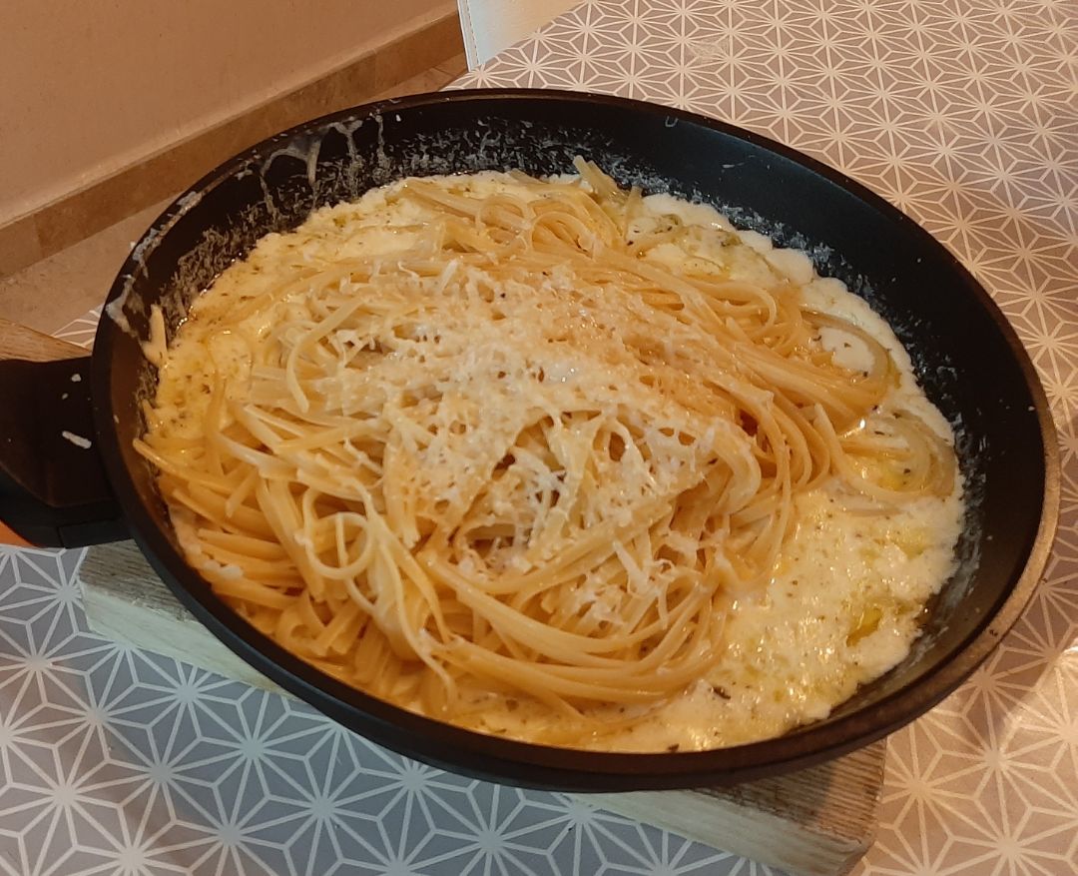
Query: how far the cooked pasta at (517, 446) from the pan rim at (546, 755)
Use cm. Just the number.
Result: 11.9
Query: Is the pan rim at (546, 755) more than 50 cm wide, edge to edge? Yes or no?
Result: no
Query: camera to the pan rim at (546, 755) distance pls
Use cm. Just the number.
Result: 39.5
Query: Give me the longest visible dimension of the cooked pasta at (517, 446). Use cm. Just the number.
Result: 25.6
